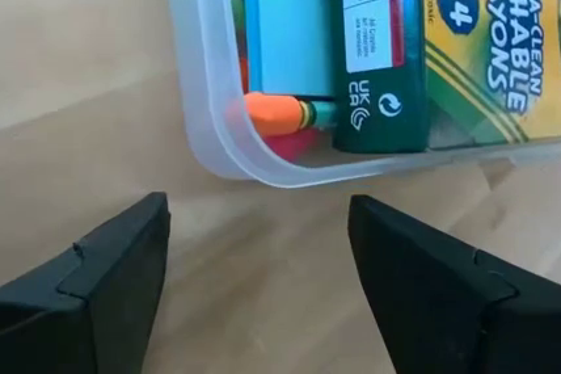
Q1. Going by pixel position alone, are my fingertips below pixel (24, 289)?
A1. No.

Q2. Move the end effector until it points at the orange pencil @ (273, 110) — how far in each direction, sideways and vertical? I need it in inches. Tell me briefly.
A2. That's 0.1 in right and 0.9 in up.

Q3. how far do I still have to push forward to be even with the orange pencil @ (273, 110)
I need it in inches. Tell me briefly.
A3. Around 0.5 in to go.

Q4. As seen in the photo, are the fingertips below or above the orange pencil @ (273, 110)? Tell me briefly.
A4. In the photo, the fingertips are below the orange pencil @ (273, 110).

